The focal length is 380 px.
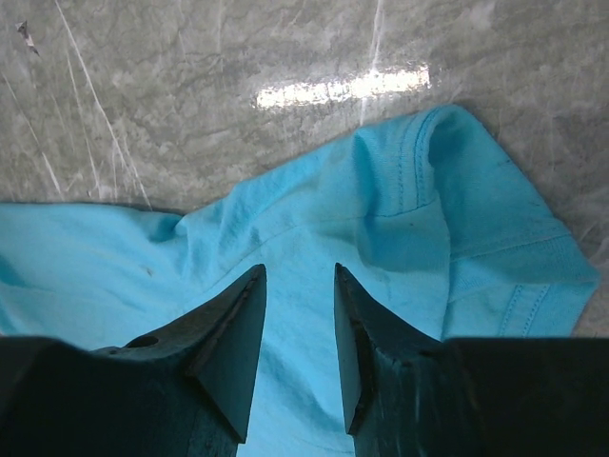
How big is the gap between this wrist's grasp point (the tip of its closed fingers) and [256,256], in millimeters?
48

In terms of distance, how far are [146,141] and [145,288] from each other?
0.12 m

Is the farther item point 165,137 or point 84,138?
point 84,138

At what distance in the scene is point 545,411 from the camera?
0.03 metres

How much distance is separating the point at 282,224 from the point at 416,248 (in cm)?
6.2

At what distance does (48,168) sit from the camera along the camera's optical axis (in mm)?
297

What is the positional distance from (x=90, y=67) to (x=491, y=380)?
269mm

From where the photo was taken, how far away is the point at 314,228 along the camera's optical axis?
0.548ft

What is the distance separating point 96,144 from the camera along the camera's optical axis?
0.829 ft

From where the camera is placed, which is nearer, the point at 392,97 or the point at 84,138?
the point at 392,97

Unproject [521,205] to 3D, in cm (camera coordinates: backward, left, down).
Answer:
(-13.5, -7.6, -0.8)

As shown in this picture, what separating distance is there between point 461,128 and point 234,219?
0.11 metres

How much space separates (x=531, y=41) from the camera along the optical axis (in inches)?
4.66

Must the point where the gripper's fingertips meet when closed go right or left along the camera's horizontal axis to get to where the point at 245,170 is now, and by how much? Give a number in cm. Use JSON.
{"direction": "left", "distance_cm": 2.9}

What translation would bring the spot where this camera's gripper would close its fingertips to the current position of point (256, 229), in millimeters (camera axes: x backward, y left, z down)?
(-36, 22, -17)

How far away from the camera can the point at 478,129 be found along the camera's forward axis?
0.433 feet

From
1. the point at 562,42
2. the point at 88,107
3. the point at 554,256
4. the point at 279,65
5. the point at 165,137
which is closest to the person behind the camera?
the point at 562,42

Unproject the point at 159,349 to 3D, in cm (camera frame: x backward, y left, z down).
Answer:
(-6.7, 2.8, 2.2)

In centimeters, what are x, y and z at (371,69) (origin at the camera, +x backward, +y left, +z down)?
(-14.6, -2.3, -6.1)

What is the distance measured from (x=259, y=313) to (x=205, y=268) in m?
0.09

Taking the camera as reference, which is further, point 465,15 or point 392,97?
point 392,97

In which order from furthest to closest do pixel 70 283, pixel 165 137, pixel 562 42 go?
pixel 70 283, pixel 165 137, pixel 562 42

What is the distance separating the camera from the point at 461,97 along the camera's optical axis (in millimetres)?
134

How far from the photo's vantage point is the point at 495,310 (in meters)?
0.15

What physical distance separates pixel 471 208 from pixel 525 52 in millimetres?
55

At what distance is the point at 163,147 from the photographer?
0.22m

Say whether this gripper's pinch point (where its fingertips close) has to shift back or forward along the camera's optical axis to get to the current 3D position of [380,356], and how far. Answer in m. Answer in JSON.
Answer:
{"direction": "back", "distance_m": 0.088}
